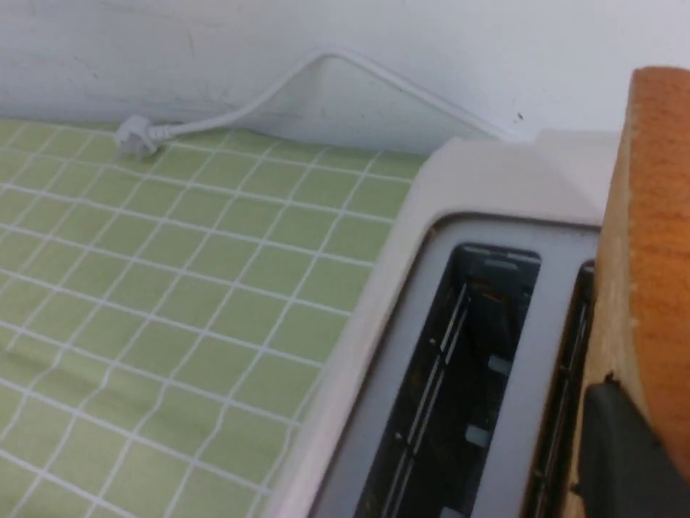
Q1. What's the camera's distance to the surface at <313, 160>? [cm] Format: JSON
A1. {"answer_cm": 54.5}

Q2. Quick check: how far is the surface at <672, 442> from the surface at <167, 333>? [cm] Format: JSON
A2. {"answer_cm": 42.5}

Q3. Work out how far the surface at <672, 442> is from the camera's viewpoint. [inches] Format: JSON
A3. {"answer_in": 3.5}

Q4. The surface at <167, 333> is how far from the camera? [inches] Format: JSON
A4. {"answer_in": 18.7}

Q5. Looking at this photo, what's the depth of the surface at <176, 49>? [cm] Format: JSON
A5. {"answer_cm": 53.9}

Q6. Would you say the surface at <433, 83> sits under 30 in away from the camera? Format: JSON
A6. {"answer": true}

